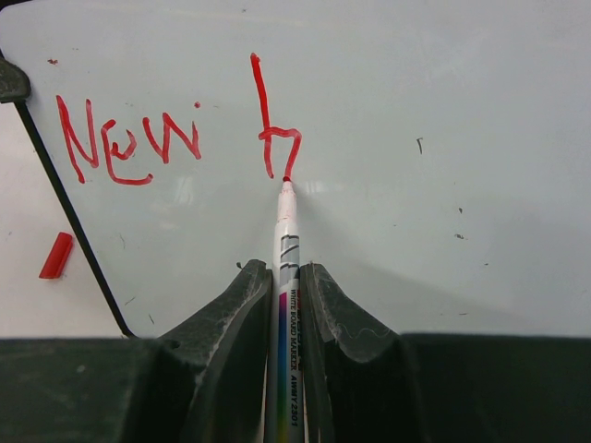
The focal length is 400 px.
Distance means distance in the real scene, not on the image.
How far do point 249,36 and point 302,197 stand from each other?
7.4cm

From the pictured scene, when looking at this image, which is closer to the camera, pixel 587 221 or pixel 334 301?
pixel 334 301

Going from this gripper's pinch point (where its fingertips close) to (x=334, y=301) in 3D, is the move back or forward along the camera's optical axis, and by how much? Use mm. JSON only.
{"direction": "back", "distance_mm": 50}

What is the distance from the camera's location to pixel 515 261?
0.611ft

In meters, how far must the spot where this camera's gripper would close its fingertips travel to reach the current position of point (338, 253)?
0.059

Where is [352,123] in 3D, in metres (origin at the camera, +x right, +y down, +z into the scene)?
(0.024, -0.042, 0.170)

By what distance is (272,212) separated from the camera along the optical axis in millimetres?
199

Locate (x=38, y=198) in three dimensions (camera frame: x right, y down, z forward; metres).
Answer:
(-0.247, -0.022, 0.380)

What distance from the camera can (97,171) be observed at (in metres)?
0.208

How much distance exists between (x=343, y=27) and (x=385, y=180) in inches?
2.59

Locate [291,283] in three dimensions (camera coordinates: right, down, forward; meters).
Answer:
(-0.001, 0.020, 0.132)

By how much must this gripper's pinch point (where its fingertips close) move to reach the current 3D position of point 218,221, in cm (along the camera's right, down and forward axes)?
(-3.6, -1.8, 5.9)

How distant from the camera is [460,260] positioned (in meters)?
0.191

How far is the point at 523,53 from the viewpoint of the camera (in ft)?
0.478

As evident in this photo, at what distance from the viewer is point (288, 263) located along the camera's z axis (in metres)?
0.141

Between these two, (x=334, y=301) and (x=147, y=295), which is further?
(x=147, y=295)

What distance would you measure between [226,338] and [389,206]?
4.96 inches

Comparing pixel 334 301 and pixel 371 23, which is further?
pixel 371 23

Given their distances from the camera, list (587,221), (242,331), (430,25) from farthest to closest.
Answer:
1. (587,221)
2. (430,25)
3. (242,331)

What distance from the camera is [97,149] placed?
0.661 ft

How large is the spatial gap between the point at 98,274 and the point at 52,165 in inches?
2.81

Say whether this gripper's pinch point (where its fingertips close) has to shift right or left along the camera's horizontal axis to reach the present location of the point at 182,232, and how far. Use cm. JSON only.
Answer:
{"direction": "left", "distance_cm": 5.7}

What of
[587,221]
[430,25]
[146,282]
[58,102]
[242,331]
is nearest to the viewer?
[242,331]

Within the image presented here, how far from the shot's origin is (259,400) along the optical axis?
0.092m

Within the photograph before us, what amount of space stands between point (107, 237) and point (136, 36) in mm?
114

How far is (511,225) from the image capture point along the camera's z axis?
179 millimetres

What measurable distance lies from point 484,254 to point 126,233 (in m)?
0.188
